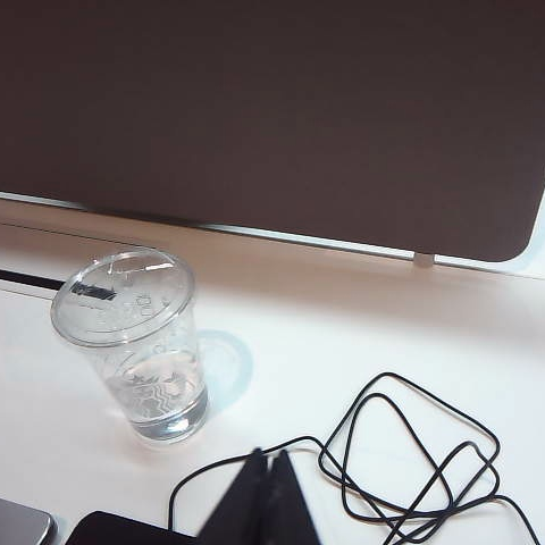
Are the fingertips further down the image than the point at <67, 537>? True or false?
False

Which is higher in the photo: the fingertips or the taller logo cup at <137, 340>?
The taller logo cup at <137, 340>

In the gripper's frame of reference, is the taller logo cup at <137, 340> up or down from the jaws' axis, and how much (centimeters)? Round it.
Down 13 cm

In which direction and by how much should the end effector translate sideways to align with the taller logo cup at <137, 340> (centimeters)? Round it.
Left 11 cm

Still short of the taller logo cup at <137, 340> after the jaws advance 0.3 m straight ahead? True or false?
False

